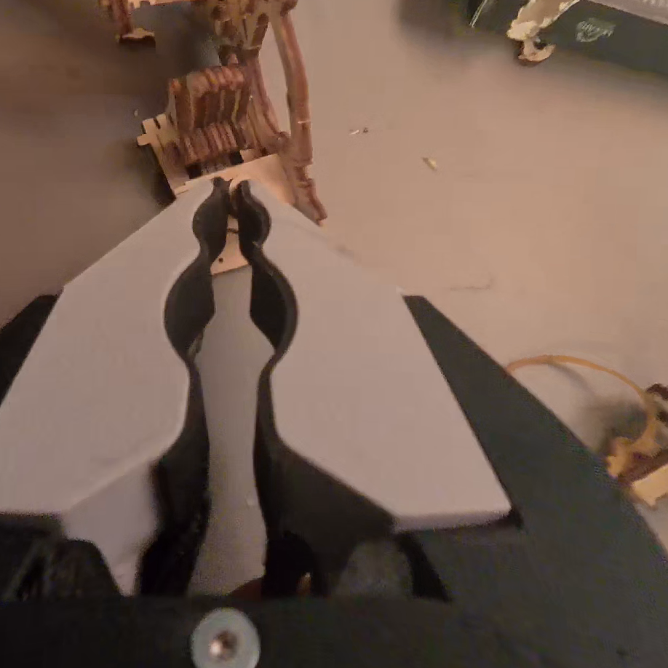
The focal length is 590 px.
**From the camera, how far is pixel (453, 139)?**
The depth is 19.8 cm.

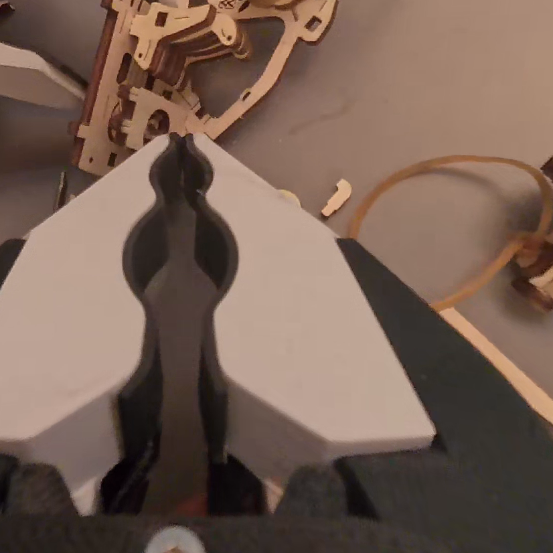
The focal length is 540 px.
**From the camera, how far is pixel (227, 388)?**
The depth is 7.4 cm.

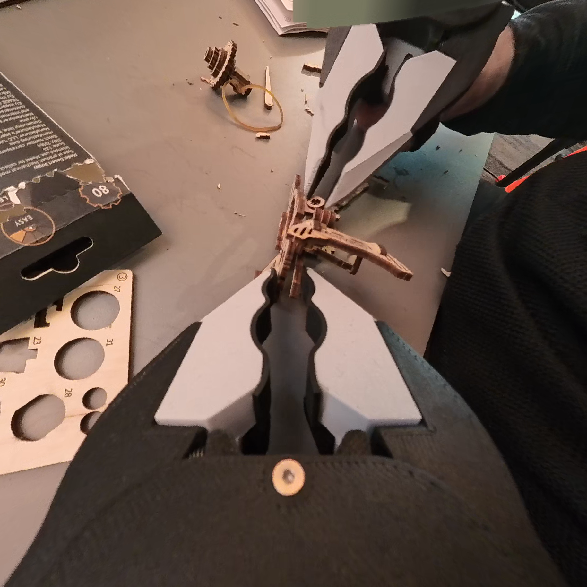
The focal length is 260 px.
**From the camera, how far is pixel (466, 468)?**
The depth is 5.4 cm.

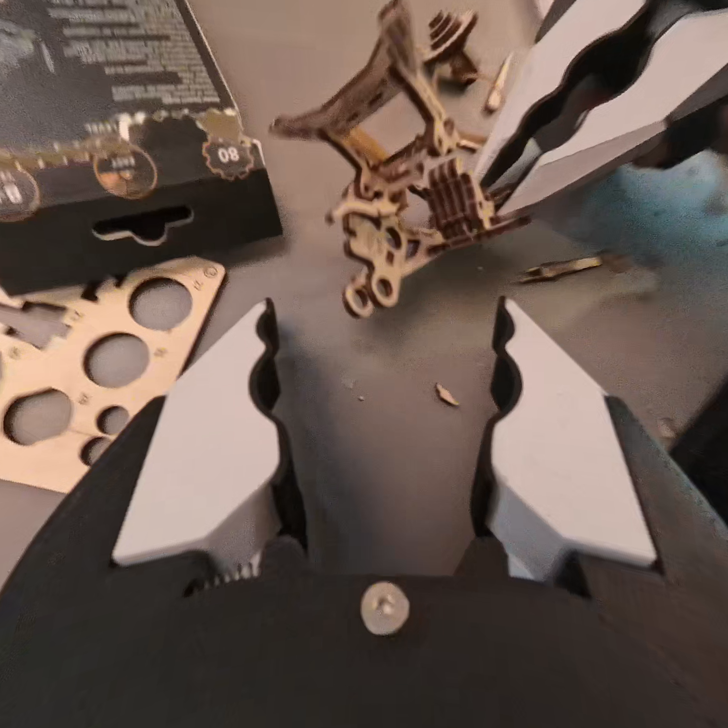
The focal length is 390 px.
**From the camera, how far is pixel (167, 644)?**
The depth is 5.0 cm.

